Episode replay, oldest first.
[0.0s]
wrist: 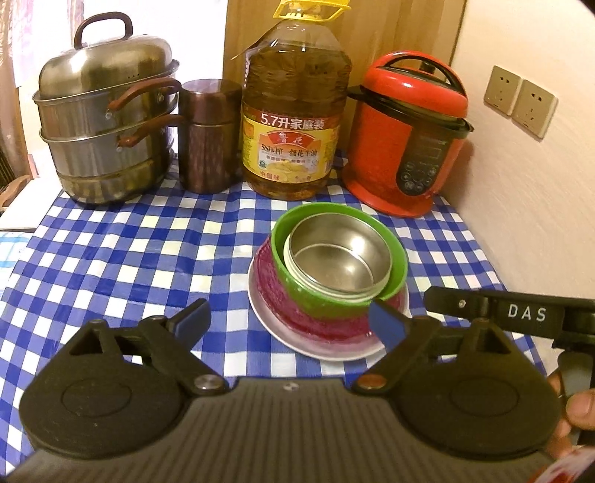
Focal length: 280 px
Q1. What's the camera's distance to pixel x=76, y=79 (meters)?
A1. 0.270

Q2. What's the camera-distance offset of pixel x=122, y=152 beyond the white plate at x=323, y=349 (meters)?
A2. 0.109

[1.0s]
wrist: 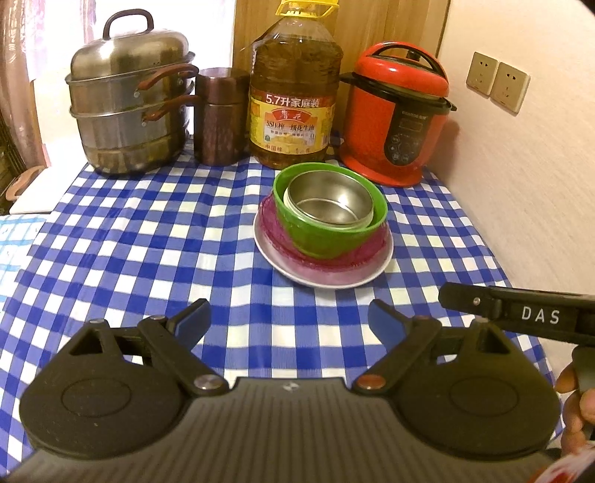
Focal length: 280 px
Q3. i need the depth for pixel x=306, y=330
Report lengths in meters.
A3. 0.317

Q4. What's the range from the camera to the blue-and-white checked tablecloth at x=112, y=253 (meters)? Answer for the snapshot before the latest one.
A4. 0.361

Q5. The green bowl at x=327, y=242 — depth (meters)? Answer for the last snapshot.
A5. 0.320

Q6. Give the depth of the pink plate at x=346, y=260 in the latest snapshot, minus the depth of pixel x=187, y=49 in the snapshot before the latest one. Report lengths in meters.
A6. -0.089

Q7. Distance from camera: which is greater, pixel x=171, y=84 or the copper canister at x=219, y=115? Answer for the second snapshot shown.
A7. copper canister at x=219, y=115

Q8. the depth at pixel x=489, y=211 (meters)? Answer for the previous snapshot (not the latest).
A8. 0.454

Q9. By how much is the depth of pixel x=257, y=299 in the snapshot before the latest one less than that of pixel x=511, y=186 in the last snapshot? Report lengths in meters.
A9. 0.097

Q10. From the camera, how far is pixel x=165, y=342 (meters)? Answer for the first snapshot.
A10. 0.076

